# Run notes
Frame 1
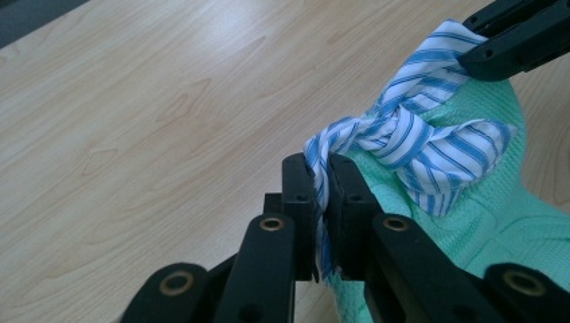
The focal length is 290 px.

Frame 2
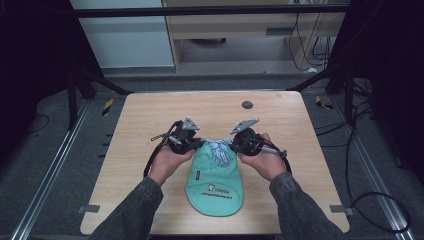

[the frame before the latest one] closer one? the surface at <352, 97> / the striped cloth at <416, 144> the striped cloth at <416, 144>
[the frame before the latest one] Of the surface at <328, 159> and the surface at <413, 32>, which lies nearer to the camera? the surface at <328, 159>
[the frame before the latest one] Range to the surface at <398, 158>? 4.0 inches
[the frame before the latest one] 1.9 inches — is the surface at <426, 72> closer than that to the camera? no
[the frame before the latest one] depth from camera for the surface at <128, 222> 8.2 inches
